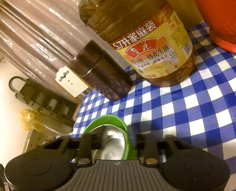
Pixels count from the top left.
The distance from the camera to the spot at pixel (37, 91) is 71.7 in.
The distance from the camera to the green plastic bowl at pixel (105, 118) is 8.5 in.
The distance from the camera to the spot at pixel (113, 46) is 8.9 in.
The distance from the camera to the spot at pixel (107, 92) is 14.5 in.
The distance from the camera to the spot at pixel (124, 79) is 14.3 in.
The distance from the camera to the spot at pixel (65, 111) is 82.6 in.
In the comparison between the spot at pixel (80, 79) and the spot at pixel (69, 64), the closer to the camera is the spot at pixel (69, 64).
